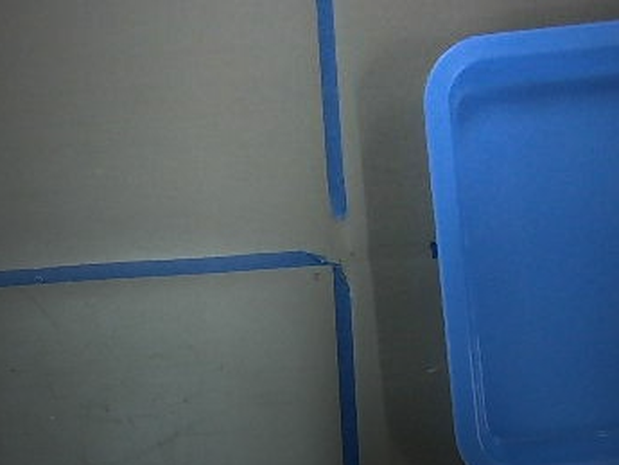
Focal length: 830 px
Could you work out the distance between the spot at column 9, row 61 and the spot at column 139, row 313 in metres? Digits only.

0.176

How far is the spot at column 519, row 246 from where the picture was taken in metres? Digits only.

0.519

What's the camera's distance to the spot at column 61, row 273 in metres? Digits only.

0.511

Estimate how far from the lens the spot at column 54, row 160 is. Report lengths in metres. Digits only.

0.513

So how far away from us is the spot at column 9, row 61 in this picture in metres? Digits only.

0.514

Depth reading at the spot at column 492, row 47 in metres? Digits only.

0.490

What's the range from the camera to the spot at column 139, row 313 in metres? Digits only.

0.512

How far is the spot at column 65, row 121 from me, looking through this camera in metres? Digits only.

0.514

